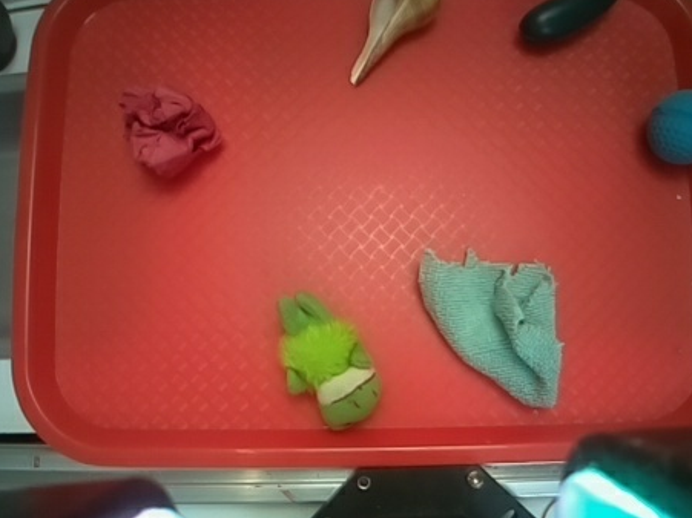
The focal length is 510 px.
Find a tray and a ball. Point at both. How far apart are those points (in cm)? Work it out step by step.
Tray: pixel (301, 203), depth ≈ 29.1 cm
Ball: pixel (683, 126), depth ≈ 26.3 cm
Difference in the image plane ≈ 21.3 cm
Depth difference = 29.1 − 26.3 = 2.8 cm
Distance = √(difference in the image plane² + depth difference²) = √(21.3² + 2.8²) = 21.5 cm
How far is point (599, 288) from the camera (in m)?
0.292
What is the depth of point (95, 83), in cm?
29.2
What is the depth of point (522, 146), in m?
0.297
